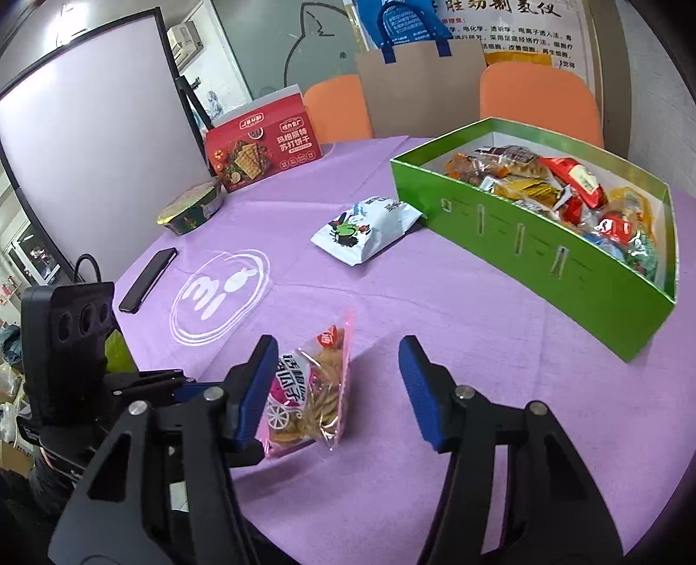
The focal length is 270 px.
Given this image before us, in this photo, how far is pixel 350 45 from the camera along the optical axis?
86.2 cm

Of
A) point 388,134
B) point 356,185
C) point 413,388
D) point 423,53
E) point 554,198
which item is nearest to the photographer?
point 413,388

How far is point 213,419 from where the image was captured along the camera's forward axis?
0.211 feet

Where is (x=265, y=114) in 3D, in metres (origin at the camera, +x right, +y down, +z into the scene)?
(-0.144, -0.324, 0.465)

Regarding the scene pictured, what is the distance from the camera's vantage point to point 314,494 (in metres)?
0.12

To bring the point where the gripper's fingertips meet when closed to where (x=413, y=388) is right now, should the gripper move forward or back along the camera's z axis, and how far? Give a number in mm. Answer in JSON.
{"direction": "back", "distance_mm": 37}

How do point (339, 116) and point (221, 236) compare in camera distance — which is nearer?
point (221, 236)

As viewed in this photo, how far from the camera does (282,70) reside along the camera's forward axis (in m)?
1.11

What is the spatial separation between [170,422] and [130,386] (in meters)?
0.13

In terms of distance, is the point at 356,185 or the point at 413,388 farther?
the point at 356,185

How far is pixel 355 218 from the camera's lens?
26.1 cm

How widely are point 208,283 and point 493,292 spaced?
31.4 centimetres

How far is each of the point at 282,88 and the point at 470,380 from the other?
62.06 inches

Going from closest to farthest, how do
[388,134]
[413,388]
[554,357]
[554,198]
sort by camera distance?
[413,388] < [554,357] < [554,198] < [388,134]

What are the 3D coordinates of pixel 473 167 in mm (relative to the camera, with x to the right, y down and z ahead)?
(140, -108, 232)

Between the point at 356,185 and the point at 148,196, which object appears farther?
the point at 148,196

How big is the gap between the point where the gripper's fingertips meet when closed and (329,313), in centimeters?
9.4

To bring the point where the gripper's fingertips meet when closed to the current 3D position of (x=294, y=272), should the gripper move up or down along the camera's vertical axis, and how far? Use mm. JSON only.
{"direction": "up", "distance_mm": 38}

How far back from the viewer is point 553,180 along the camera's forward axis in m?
0.19

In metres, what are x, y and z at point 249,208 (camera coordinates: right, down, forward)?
(-0.150, -0.113, 0.440)

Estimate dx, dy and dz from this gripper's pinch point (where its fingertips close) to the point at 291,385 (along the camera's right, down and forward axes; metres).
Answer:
(-0.026, 0.027, 0.011)

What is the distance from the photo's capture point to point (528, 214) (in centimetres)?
14.0

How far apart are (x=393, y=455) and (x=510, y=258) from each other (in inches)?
6.47

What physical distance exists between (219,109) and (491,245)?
2.07m

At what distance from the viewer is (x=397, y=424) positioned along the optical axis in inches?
5.57

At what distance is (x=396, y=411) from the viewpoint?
148 mm

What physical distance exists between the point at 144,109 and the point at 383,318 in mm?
855
